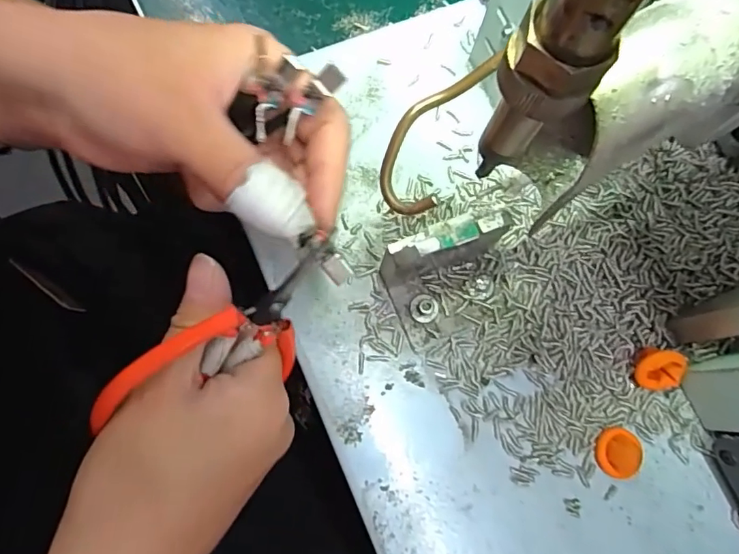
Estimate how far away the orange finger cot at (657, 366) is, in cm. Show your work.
Endpoints: (633, 369), (687, 369)
Physical size ≈ 2.3 cm
Apparent size = 687 - 633 = 54 px
Focal length ≈ 510 px
Distance = focal length * physical size / apparent size = 510 * 2.3 / 54 = 21.7 cm
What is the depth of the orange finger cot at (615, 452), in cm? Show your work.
Endpoints: (618, 426), (618, 479)
Physical size ≈ 2.2 cm
Apparent size = 479 - 426 = 53 px
Distance = focal length * physical size / apparent size = 510 * 2.2 / 53 = 21.2 cm
